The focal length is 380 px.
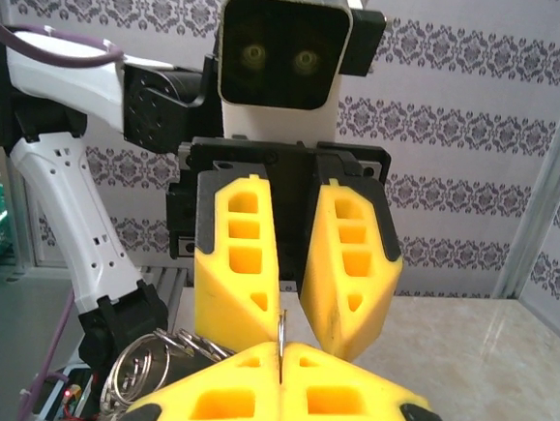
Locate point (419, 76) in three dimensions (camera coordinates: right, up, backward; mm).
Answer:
(253, 242, -692)

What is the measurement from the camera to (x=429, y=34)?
0.667 metres

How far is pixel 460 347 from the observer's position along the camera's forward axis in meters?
0.639

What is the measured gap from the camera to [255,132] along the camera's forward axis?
173 millimetres

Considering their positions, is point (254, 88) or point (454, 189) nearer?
point (254, 88)

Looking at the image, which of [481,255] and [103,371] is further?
[481,255]

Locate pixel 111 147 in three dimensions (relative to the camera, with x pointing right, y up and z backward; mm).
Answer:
(-299, 111, -675)

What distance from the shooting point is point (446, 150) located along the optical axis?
750 mm

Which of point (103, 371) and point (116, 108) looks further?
point (103, 371)

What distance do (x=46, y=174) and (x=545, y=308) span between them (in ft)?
3.049

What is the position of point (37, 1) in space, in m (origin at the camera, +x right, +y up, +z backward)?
(-0.376, 0.323, -0.590)

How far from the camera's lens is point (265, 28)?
0.416 feet

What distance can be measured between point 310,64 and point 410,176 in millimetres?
673

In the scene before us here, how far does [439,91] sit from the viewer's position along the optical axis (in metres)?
0.706

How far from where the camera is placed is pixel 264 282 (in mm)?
112

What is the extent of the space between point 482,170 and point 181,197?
29.99 inches

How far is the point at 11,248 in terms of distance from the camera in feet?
2.469

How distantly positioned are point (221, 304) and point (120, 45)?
64.0 cm

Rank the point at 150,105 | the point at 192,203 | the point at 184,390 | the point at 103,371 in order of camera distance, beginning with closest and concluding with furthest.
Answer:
the point at 184,390 < the point at 192,203 < the point at 150,105 < the point at 103,371

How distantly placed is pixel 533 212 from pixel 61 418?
3.000ft

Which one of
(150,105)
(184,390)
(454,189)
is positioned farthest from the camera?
(454,189)

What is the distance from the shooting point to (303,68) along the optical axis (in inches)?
5.46

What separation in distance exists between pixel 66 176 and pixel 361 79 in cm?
50.6
